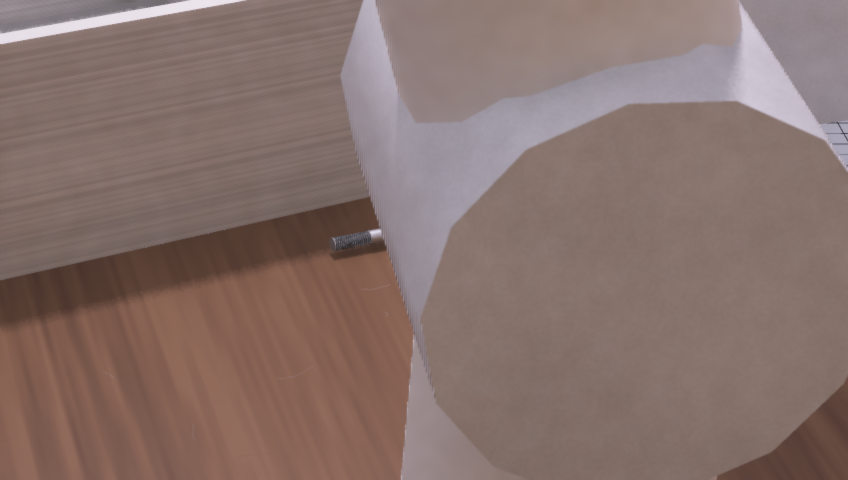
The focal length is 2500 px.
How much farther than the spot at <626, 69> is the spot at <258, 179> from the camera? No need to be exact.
41 cm
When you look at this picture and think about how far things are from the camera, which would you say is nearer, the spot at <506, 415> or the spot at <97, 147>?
The spot at <506, 415>
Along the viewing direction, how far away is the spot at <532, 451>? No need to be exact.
47 cm
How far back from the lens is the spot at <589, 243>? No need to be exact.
45 cm
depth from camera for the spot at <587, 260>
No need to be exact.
45 cm
